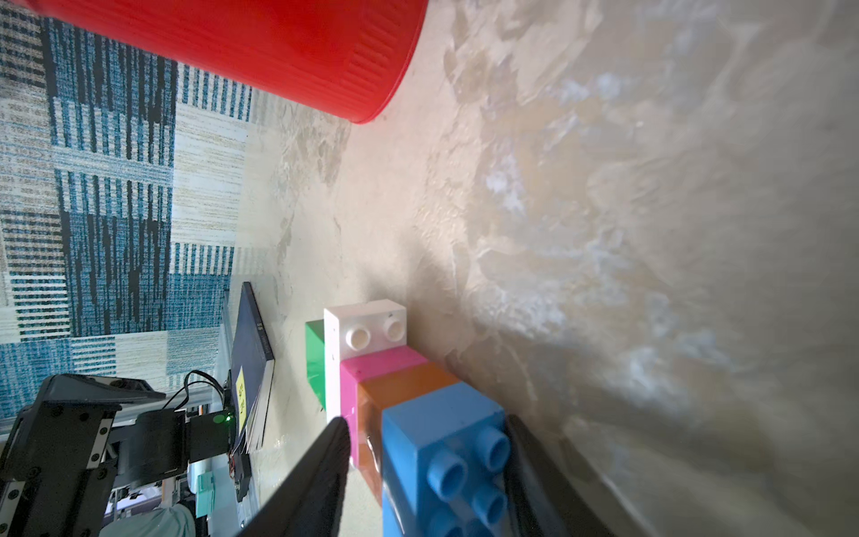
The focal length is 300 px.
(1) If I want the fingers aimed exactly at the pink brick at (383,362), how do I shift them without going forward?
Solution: left by 17mm; up by 3mm
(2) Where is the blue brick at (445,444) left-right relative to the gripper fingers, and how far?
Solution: right by 5mm
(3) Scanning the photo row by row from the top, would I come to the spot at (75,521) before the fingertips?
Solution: no
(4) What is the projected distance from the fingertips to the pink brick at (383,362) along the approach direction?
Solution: about 27mm
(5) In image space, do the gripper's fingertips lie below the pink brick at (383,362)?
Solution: yes
